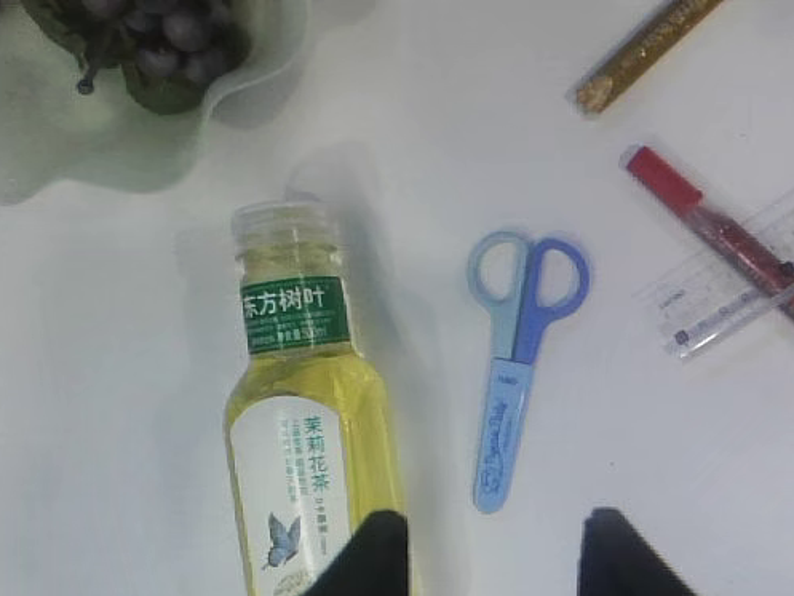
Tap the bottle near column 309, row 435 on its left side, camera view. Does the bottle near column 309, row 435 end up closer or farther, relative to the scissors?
closer
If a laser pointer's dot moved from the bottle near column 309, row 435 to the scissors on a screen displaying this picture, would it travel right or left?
right
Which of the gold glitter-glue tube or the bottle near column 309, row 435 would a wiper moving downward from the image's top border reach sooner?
the gold glitter-glue tube
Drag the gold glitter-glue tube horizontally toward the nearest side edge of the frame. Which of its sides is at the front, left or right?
right
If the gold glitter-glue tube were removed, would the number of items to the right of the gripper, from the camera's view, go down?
yes
